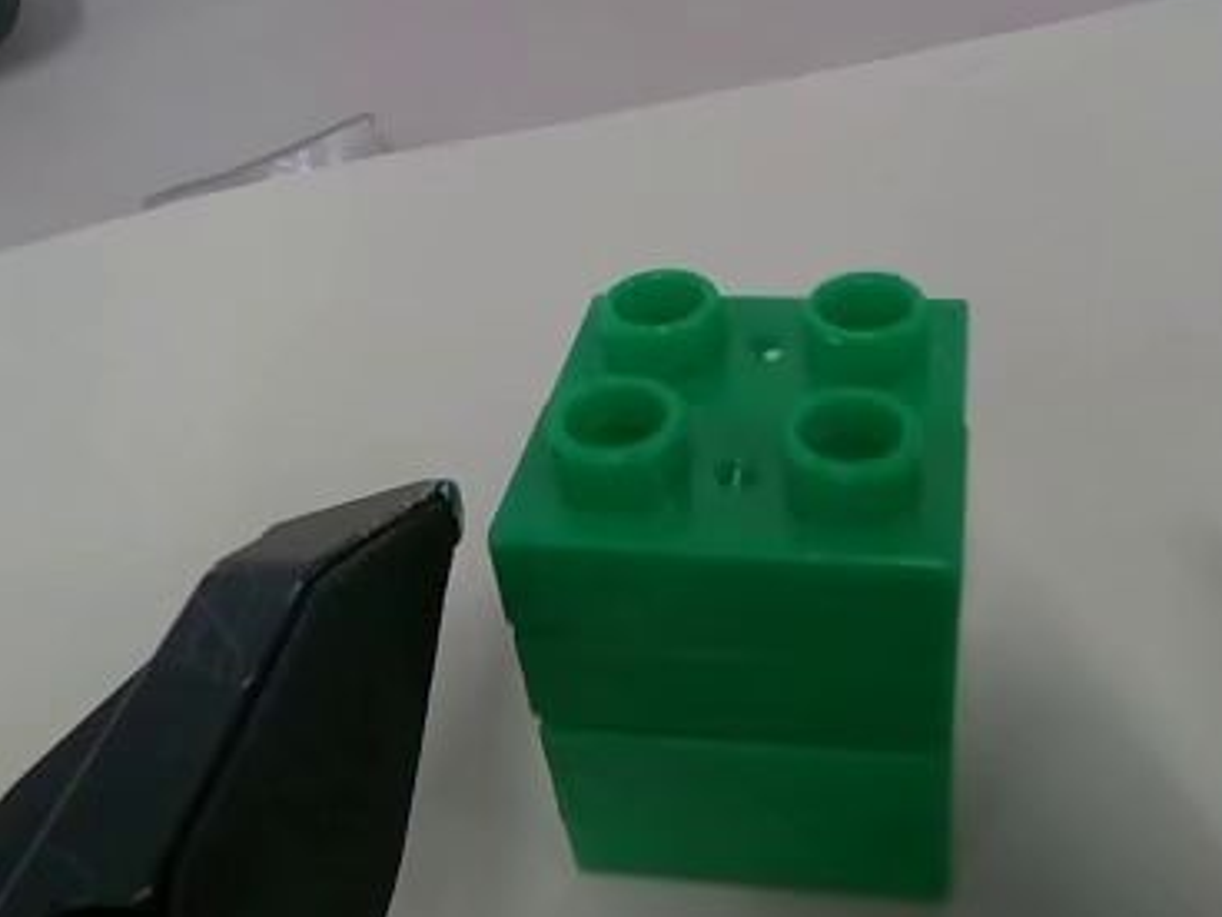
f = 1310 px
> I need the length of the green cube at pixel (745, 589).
Roughly 5 cm.
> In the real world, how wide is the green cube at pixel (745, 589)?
Roughly 3 cm.
